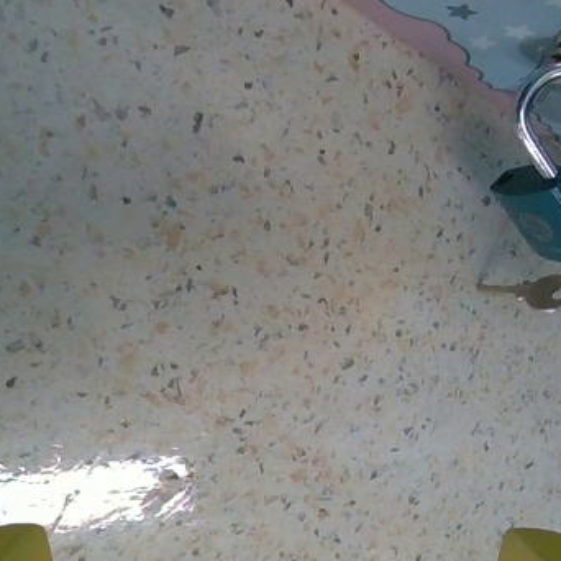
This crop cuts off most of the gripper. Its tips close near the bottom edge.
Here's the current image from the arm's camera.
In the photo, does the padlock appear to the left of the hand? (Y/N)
N.

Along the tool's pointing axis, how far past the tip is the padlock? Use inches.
~3.2 inches.

